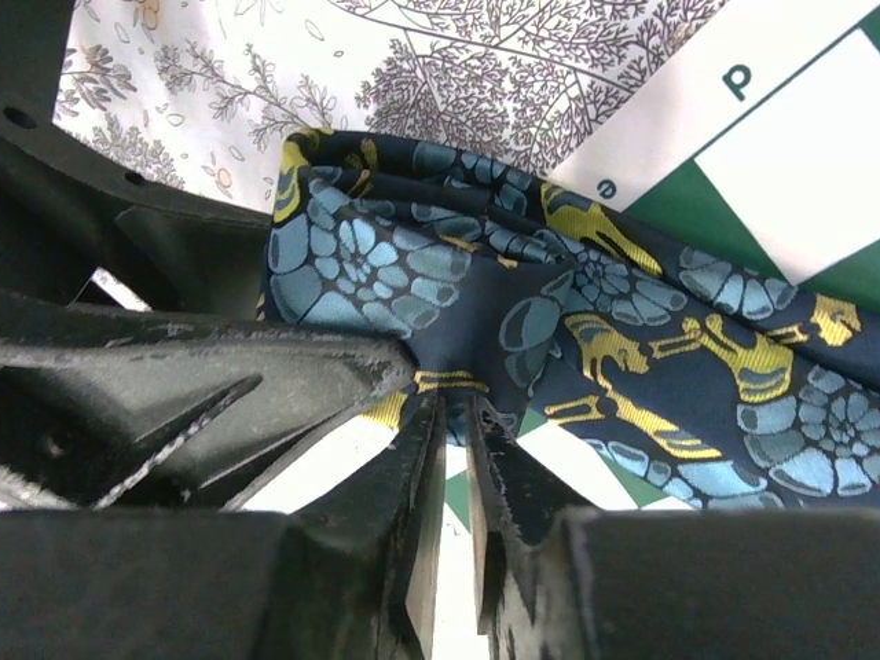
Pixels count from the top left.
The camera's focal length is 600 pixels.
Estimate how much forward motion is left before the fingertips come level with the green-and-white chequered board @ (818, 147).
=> 26 millimeters
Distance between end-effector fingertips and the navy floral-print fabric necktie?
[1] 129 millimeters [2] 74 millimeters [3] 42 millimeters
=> [2]
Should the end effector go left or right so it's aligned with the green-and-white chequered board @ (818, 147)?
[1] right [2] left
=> [1]
